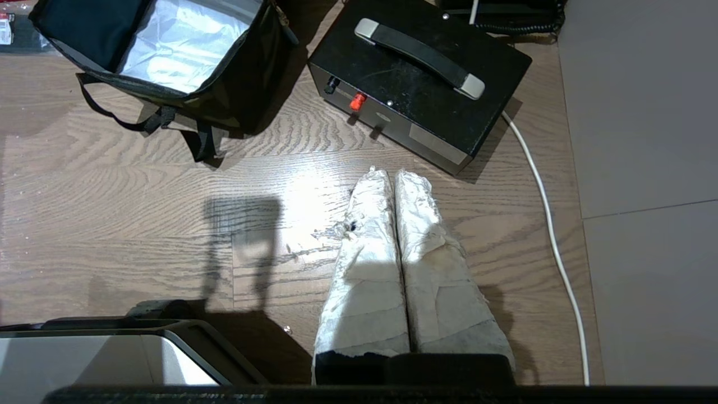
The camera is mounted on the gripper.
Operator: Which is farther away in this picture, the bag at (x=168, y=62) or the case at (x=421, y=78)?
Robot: The bag.
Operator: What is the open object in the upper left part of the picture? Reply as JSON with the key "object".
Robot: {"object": "black bag with a silvery lining"}
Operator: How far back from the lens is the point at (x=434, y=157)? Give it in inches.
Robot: About 23.1 in.
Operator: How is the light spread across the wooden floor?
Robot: It is uneven, with a bright glare near the middle and dark shadows around it.
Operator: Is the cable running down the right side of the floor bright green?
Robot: No, the cable is white.
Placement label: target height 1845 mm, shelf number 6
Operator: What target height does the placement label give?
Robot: The label gives a target height of 1845 mm.
